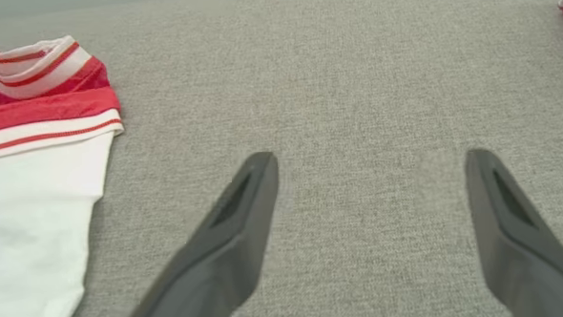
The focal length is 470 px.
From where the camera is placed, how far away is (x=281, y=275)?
188 mm

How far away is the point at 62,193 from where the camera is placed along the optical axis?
23.5cm

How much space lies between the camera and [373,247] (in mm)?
189

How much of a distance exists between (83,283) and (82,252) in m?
0.01

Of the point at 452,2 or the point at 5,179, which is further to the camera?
the point at 452,2

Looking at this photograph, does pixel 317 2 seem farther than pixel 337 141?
Yes

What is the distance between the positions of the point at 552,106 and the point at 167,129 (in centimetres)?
20.6

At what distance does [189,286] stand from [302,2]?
1.060ft

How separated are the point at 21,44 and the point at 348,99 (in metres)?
0.27

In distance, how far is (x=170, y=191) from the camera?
0.758ft

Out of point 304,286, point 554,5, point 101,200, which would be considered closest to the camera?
point 304,286

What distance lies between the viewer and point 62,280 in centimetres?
20.2

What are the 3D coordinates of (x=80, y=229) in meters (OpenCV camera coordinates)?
(-0.085, 0.030, 0.218)

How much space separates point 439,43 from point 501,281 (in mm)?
232

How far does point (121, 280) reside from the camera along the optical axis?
20.1 cm

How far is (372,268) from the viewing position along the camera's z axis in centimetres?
18.2

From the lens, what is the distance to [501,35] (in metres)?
0.28

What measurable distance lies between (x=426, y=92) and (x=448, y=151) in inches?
1.91

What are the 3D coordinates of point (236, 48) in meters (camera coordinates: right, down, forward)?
(-0.030, -0.074, 0.317)

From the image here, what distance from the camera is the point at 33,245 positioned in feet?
0.71

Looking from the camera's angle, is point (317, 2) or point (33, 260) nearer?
point (33, 260)

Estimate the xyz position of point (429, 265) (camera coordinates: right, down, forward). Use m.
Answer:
(0.057, 0.042, 0.178)

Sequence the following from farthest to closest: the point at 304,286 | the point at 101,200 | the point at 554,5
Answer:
the point at 554,5, the point at 101,200, the point at 304,286
